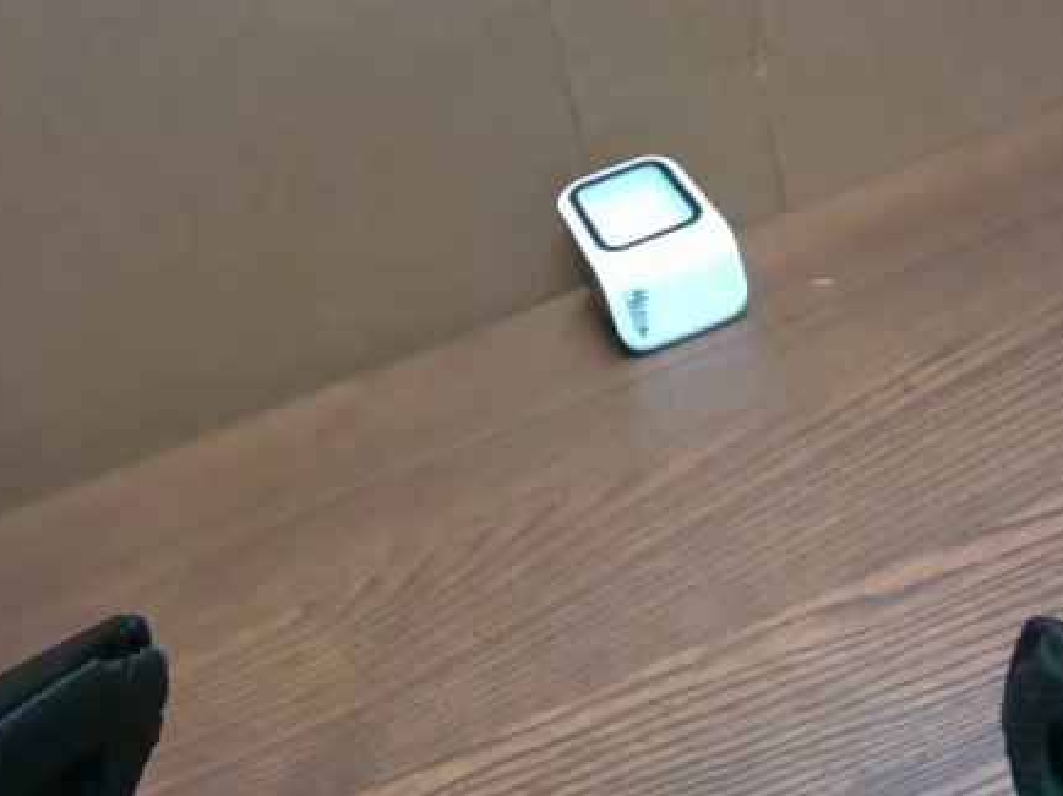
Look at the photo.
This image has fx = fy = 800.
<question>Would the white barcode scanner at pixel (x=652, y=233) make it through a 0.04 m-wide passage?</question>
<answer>No.</answer>
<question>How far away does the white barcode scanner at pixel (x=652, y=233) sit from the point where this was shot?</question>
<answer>50.5 cm.</answer>
